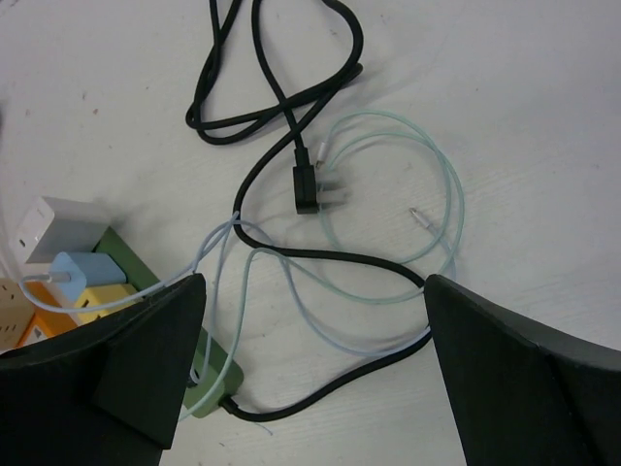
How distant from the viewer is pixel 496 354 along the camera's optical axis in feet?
0.306

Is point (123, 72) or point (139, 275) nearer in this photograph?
point (139, 275)

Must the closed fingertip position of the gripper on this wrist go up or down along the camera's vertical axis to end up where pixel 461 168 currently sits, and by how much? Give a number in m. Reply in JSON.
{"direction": "up", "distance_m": 0.071}

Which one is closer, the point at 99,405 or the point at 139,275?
the point at 99,405

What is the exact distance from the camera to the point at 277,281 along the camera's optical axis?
0.328m

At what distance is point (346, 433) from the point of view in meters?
0.302

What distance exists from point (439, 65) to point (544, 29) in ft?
0.245

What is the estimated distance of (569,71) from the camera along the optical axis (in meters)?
0.265

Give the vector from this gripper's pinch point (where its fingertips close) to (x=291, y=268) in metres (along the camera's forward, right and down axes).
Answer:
(0.175, -0.021, 0.007)

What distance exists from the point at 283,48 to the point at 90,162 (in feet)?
0.792

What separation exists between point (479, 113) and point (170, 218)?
0.287m

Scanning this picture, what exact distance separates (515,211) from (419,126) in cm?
9.5

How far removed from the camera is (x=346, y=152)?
313 millimetres

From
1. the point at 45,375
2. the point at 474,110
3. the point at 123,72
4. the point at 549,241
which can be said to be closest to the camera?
the point at 45,375

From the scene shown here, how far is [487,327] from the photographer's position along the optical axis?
3.84 inches

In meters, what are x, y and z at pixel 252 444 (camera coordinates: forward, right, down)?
(0.329, -0.057, 0.178)

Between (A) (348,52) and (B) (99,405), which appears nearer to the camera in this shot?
(B) (99,405)

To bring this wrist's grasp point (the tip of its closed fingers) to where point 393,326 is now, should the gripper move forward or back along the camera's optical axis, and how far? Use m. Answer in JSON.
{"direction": "forward", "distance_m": 0.145}

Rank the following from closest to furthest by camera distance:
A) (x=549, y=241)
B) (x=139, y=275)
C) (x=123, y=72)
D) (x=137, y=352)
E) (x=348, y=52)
1. (x=137, y=352)
2. (x=549, y=241)
3. (x=348, y=52)
4. (x=139, y=275)
5. (x=123, y=72)

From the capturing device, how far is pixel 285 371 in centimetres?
32.2

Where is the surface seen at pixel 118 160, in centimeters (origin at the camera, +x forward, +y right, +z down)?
(39.4, -20.7, -8.1)

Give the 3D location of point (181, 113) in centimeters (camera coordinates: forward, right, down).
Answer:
(37.0, -13.3, -12.3)

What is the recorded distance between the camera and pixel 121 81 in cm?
39.8

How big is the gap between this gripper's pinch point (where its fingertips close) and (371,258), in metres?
0.150

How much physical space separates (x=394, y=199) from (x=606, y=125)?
150 millimetres

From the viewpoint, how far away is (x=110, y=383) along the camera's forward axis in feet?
0.262

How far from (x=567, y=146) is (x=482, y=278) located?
0.355ft
